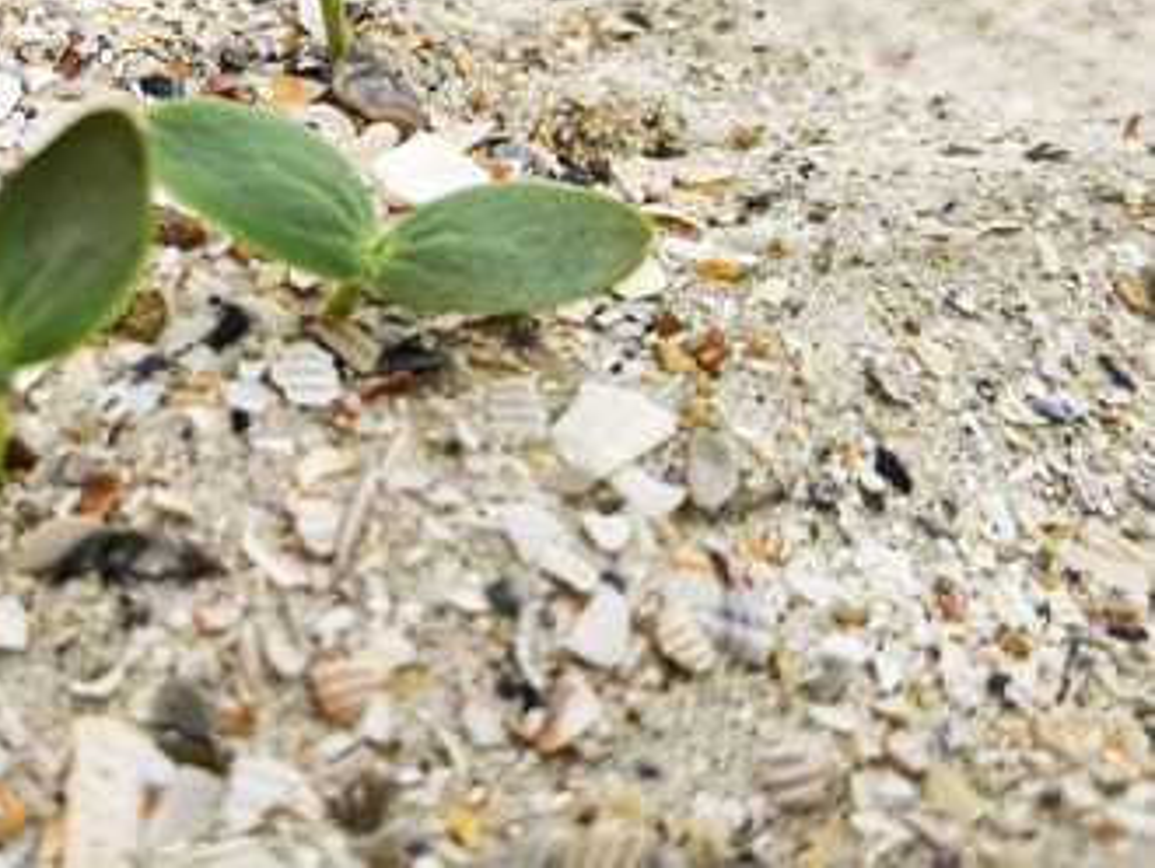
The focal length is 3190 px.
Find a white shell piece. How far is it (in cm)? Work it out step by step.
Pixel: (607, 432)
Opposite edges: (561, 460), (666, 407)
Span in the image = sqrt((666 - 561)^2 + (460 - 407)^2) = 118 px
True span ≈ 1.4 cm
Depth = focal length * true span / span in the image = 3190 * 1.4 / 118 = 37.8 cm
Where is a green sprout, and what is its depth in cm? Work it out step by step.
Pixel: (400, 253)
Opposite edges: (155, 159), (631, 271)
Span in the image = sqrt((631 - 155)^2 + (271 - 159)^2) = 489 px
True span ≈ 5.8 cm
Depth = focal length * true span / span in the image = 3190 * 5.8 / 489 = 37.8 cm
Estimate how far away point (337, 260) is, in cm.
37.5
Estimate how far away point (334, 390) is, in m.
0.38
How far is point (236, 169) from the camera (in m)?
0.37
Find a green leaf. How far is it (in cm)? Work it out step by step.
Pixel: (509, 250)
Opposite edges: (372, 271), (649, 232)
Span in the image = sqrt((649 - 372)^2 + (271 - 232)^2) = 280 px
True span ≈ 3.3 cm
Depth = focal length * true span / span in the image = 3190 * 3.3 / 280 = 37.6 cm
